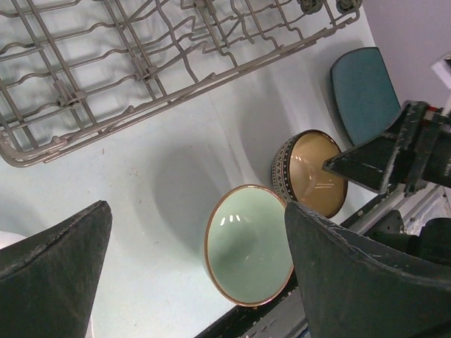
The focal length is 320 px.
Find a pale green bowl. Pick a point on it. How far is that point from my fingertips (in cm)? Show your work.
Where the fingertips would meet: at (194, 208), depth ≈ 14.9 cm
Pale green bowl: at (249, 262), depth ≈ 35.8 cm
Ahead = object depth - fingertip depth = 35.8 - 14.9 = 20.9 cm
Right of the fingertips ≈ 5.8 cm
Down from the fingertips ≈ 8.6 cm
Distance = √(ahead² + right² + down²) = √(20.9² + 5.8² + 8.6²) = 23.3 cm
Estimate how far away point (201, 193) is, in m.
0.37
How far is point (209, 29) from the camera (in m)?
0.39
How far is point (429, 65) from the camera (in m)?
0.63
